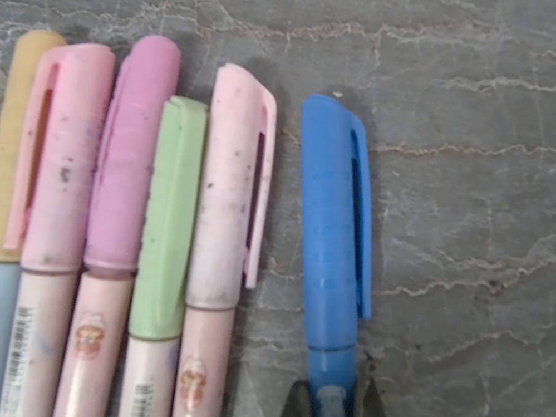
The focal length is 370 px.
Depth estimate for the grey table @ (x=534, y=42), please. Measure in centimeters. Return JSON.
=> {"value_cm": 9.6}
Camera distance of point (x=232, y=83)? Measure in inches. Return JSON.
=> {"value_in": 3.8}
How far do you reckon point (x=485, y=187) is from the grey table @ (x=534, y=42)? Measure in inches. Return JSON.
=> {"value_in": 1.6}
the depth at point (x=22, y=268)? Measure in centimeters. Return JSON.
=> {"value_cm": 10.6}
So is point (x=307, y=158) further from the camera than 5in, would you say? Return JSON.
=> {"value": false}
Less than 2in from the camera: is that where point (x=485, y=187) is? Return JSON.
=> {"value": false}
